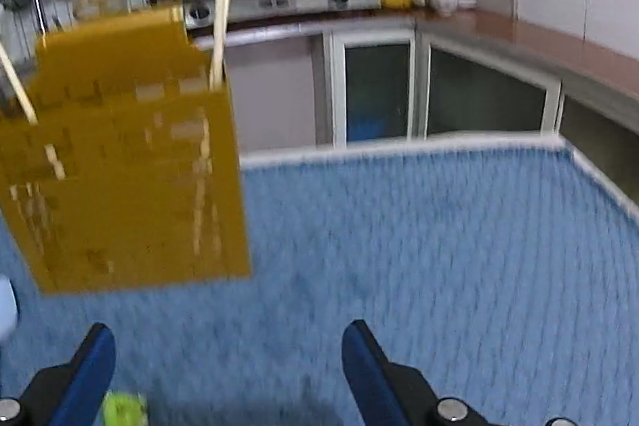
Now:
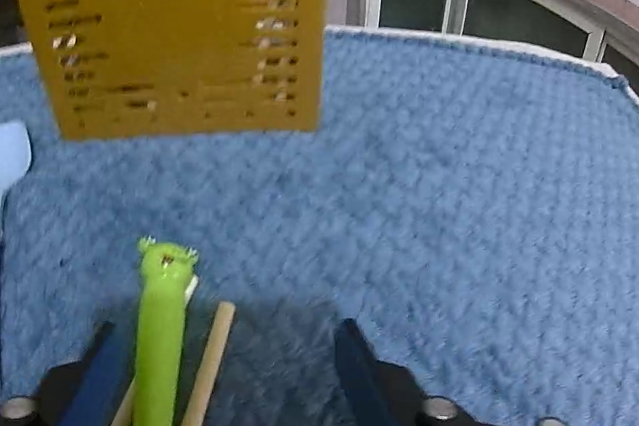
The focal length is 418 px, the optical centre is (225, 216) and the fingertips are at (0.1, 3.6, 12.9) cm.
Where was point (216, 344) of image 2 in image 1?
out of view
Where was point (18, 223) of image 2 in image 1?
[11, 370]
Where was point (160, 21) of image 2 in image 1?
[105, 200]
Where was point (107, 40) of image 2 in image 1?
[64, 215]
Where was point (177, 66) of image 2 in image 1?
[126, 233]
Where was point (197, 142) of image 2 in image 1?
[150, 295]
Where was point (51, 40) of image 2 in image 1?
[19, 210]
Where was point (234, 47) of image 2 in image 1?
[169, 216]
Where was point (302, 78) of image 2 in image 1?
[229, 239]
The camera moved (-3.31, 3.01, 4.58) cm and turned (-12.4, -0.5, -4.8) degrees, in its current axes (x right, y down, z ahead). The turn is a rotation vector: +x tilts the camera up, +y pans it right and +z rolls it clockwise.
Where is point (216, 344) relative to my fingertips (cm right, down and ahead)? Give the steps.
Same point in image 1: out of view, so can't triangulate
Depth by eye ≈ 13.9 cm
Right of the camera = (x - centre x) * depth / focal length = (216 - 225) * 13.9 / 418 = -0.3 cm
Down from the camera = (y - centre y) * depth / focal length = (344 - 216) * 13.9 / 418 = 4.3 cm
Offset = (right, down, depth) - fingertips = (-0.3, 4.3, 13.9) - (0.1, 3.6, 12.9) = (-0.4, 0.7, 1.0) cm
Between the fingers? maybe
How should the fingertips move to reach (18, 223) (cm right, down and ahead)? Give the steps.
Same point in image 1: (11, 370)
Lens distortion: too large to triangulate
Depth by eye ≈ 18.9 cm
Right of the camera ≈ -10.3 cm
Down from the camera ≈ 0.3 cm
Offset = (right, down, depth) - fingertips = (-10.3, 0.3, 18.9) - (0.1, 3.6, 12.9) = (-10.4, -3.3, 6.0) cm
Between the fingers? no
